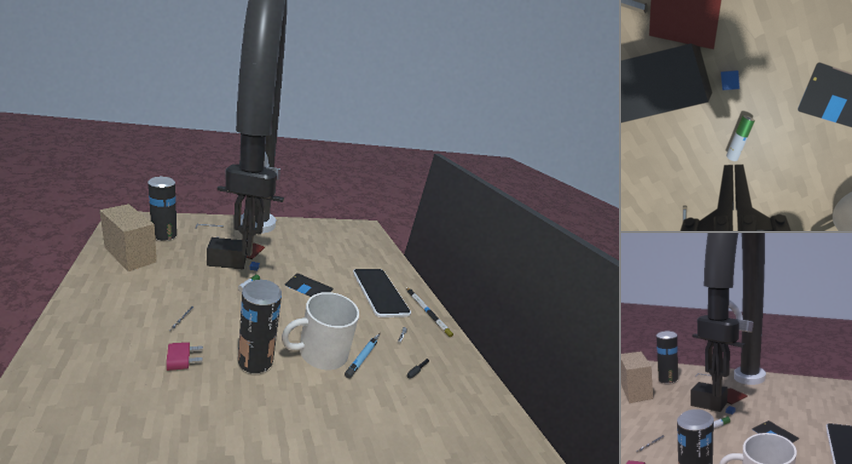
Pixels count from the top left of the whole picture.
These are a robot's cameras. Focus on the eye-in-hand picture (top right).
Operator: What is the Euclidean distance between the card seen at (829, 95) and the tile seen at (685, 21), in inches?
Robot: 6.3 in
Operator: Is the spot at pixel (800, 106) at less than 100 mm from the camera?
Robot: No
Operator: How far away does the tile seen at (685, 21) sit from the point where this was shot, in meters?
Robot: 0.163 m
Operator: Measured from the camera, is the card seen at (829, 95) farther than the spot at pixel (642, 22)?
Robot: Yes
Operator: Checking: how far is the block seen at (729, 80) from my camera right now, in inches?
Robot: 6.9 in
